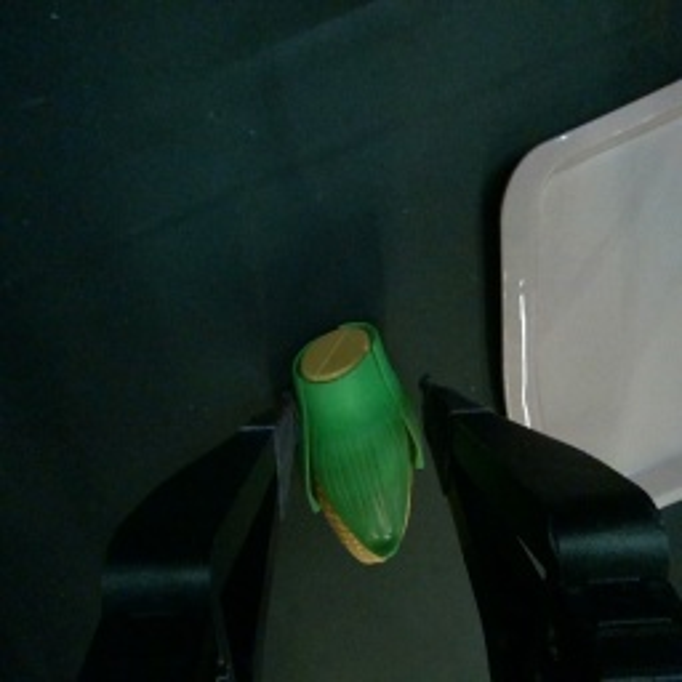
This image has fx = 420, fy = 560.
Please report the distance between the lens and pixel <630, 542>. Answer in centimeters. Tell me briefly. Pixel <630, 542> sits 7.2 centimeters from the camera.
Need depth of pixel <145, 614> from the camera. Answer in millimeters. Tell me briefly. Pixel <145, 614> has a depth from the camera of 69 millimeters.
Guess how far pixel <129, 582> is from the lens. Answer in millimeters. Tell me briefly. In camera coordinates, pixel <129, 582> has a depth of 69 millimeters.
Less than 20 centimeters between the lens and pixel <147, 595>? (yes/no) Yes.
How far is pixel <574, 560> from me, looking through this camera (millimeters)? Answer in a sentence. From where the picture was taken, pixel <574, 560> is about 72 millimeters away.
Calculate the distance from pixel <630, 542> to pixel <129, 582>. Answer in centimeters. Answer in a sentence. The direct distance between pixel <630, 542> and pixel <129, 582> works out to 8.6 centimeters.
